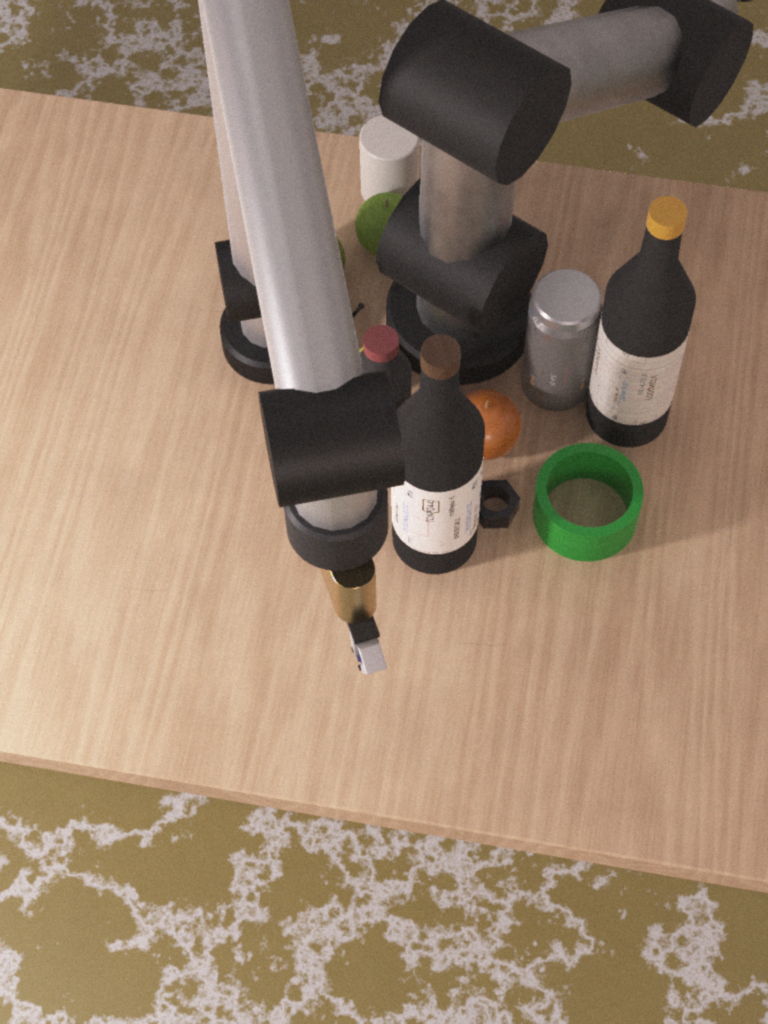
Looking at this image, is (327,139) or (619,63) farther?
(327,139)

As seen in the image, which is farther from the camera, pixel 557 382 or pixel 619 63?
pixel 557 382

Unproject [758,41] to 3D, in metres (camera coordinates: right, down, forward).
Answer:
(0.557, -0.699, 2.713)

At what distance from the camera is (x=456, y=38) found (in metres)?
1.421

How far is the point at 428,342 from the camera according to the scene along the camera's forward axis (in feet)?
4.505

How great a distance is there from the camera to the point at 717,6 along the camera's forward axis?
163.7 centimetres

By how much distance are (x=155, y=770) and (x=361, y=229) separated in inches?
21.99

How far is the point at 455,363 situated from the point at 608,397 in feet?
0.957

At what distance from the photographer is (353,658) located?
157.9cm

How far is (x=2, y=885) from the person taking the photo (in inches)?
83.17

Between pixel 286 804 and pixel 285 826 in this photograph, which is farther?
pixel 285 826

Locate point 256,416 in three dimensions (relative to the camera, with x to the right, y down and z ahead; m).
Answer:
(-0.118, -0.089, 1.696)

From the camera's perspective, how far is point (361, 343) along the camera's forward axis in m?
1.733

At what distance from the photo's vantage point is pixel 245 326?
167.9cm

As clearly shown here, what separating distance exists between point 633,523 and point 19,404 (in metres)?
0.580

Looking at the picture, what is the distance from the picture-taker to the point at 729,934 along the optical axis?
2077 mm
